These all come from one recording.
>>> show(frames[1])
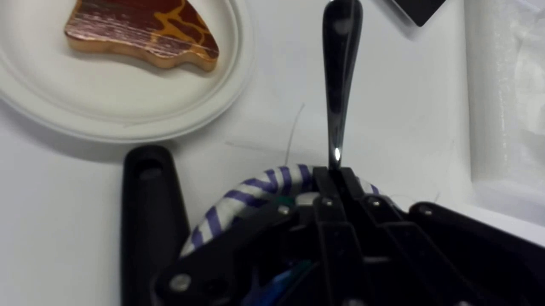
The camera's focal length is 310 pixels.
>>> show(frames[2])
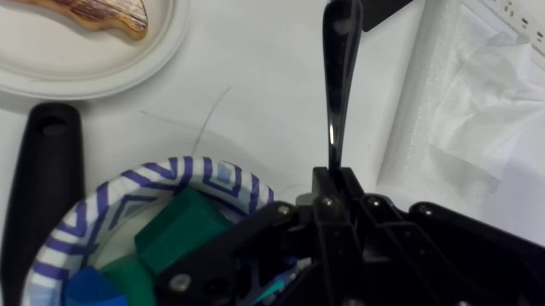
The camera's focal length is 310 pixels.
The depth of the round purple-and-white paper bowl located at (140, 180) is 162 mm.
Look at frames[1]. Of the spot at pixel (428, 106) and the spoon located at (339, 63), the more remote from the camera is the spot at pixel (428, 106).
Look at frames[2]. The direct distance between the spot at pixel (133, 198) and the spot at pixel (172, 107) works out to 77 mm.
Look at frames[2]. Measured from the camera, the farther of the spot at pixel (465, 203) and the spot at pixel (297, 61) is the spot at pixel (465, 203).
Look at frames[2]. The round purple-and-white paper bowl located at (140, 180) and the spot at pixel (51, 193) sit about 47 mm from each other.
